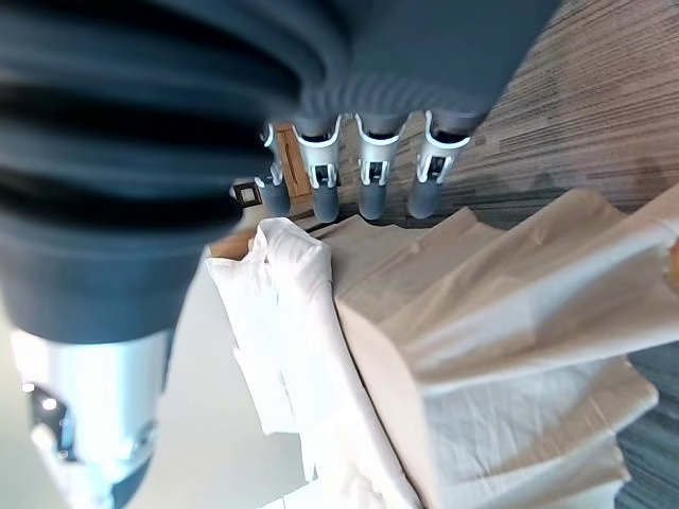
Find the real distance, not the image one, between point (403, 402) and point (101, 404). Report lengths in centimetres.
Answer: I get 39.1 cm.
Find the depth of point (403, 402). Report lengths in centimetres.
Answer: It's about 42.1 cm away.
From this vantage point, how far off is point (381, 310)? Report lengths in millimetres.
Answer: 500 mm from the camera.
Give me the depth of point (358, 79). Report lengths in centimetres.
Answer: It's about 6.8 cm away.
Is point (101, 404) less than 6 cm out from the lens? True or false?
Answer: False
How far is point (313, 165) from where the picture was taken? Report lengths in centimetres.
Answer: The depth is 13.9 cm.
